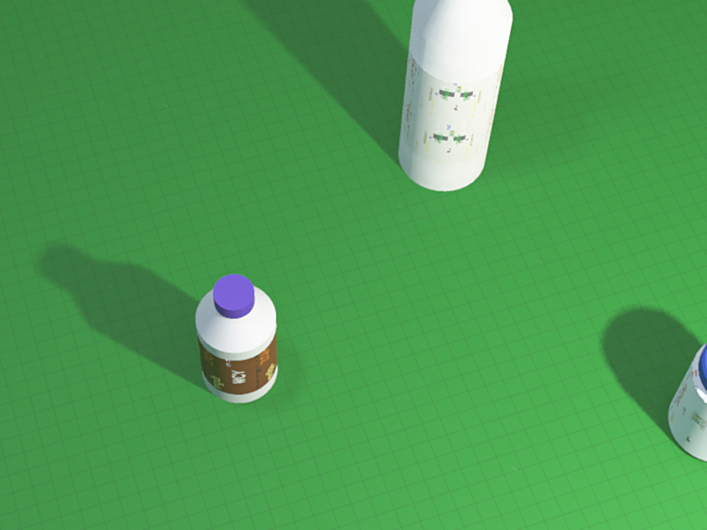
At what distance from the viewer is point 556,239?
1.21 m

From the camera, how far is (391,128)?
1260mm

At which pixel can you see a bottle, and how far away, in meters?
[237,340], 1.041 meters

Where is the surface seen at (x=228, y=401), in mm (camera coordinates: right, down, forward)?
(-98, 107, 1119)

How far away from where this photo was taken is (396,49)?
1.31 metres

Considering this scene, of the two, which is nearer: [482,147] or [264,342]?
[264,342]

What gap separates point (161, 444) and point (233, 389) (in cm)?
7.0

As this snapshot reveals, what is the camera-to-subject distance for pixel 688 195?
4.048 feet

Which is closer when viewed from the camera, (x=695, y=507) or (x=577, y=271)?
(x=695, y=507)

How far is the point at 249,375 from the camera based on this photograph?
1.08m

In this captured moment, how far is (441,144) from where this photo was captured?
1170mm

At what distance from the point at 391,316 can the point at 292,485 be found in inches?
6.57

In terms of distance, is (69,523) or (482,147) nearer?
(69,523)

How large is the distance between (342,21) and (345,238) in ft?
0.78

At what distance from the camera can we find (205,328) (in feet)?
3.44

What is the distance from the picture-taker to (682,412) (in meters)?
1.08

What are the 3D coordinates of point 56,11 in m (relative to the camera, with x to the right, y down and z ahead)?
(-0.275, -0.234, 1.316)

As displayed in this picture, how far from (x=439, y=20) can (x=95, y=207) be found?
0.35 meters
